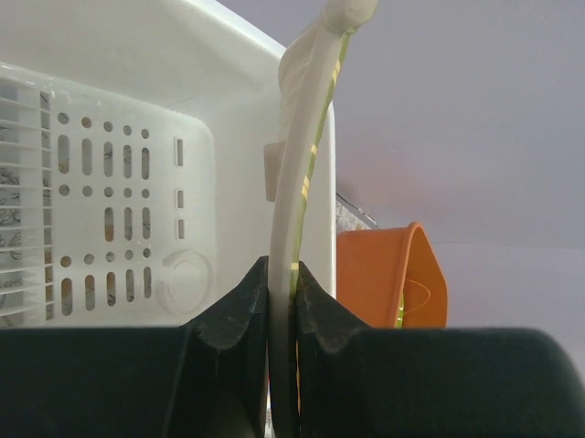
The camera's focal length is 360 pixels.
From this vantage point, how far off is the surface at x=517, y=308?
Answer:
It's roughly 86.0 cm from the lens.
From this vantage point, how far off is the surface at x=433, y=417?
Answer:
It's roughly 2.9 cm from the lens.
From this vantage point, how far off is the surface at x=133, y=151?
Answer:
It's roughly 33.2 cm from the lens.
From this vantage point, how far off is the surface at x=349, y=240?
Answer:
It's roughly 65.0 cm from the lens.
From this vantage point, how far off is the surface at x=46, y=245?
Answer:
It's roughly 27.0 cm from the lens.
From this vantage point, how far off is the surface at x=79, y=203?
Answer:
It's roughly 29.3 cm from the lens.
Can you tell how far the surface at x=414, y=367 is from the camera?
Answer:
That's 3.1 cm.
Please give distance of the surface at x=517, y=308 from the surface at x=433, y=417.
Answer:
Estimated: 101.7 cm.
